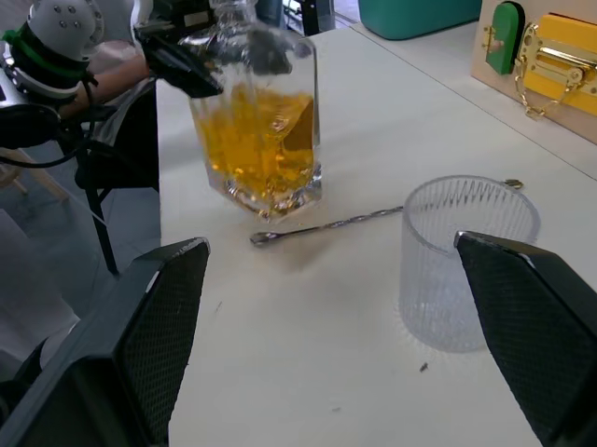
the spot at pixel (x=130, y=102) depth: 976 mm
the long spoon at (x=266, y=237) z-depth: 332 mm
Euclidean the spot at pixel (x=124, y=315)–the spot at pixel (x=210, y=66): 218 mm
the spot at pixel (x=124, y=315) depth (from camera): 61 mm
